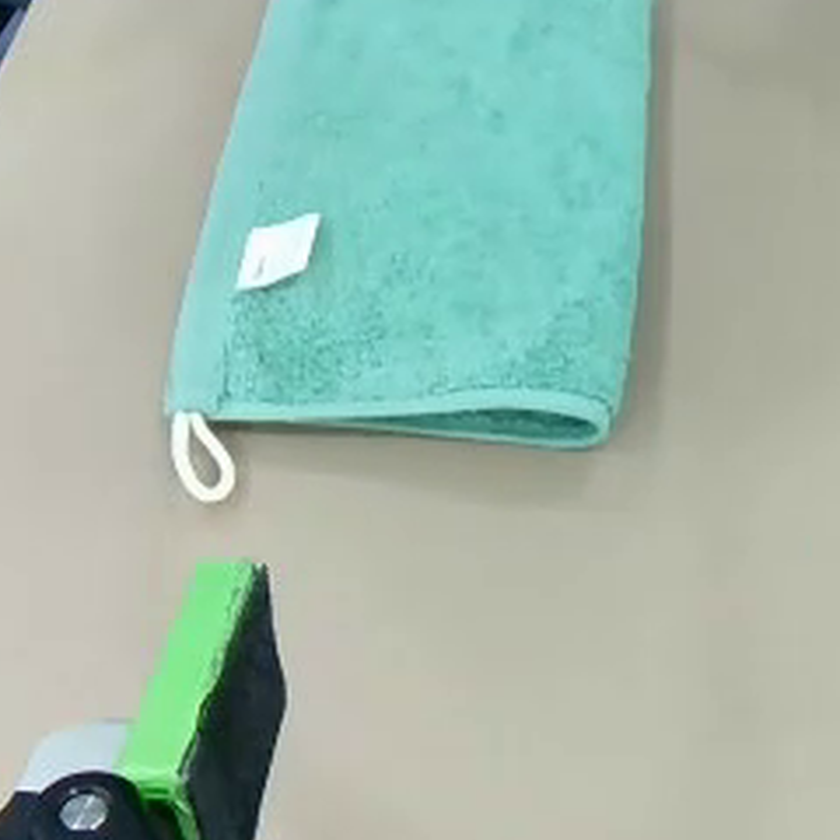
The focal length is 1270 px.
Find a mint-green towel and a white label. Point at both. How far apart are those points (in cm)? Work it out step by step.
Mint-green towel: at (442, 103), depth: about 52.5 cm
White label: at (281, 246), depth: about 48.3 cm
Gap in the image plane: about 8.4 cm
Depth gap = 52.5 - 48.3 = 4.2 cm
Total distance = sqrt(gap in the image plane^2 + depth gap^2) = sqrt(8.4^2 + 4.2^2) = 9.4 cm
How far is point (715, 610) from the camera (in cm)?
40.4
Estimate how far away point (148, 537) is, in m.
0.420
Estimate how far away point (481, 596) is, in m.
0.408
